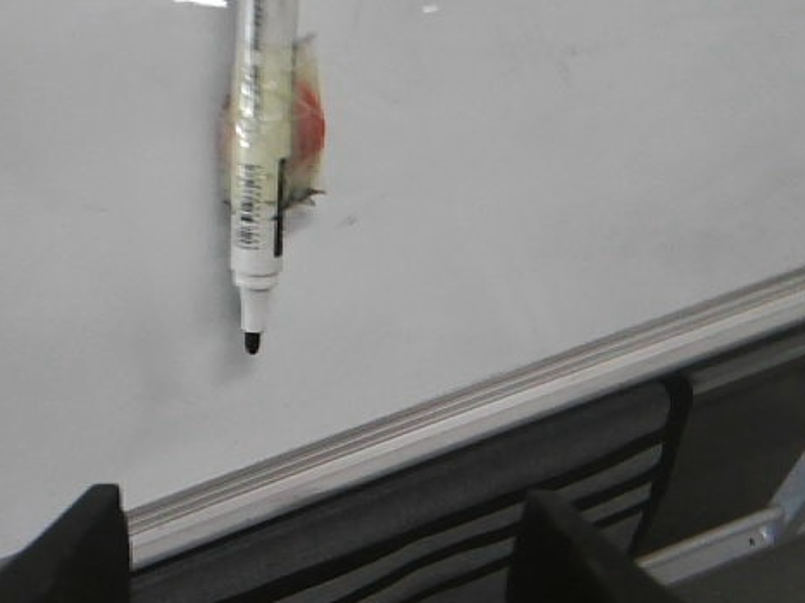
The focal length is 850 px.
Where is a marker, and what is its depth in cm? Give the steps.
Pixel: (261, 142)
Edges: (230, 139), (290, 141)
Span in pixels = sqrt((290 - 230)**2 + (141 - 139)**2) = 60 px
Actual span ~ 1.6 cm
Depth = focal length * actual span / span in pixels = 850 * 1.6 / 60 = 22.7 cm
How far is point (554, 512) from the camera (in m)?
0.105
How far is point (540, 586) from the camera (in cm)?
10.2
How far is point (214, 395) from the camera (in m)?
0.263
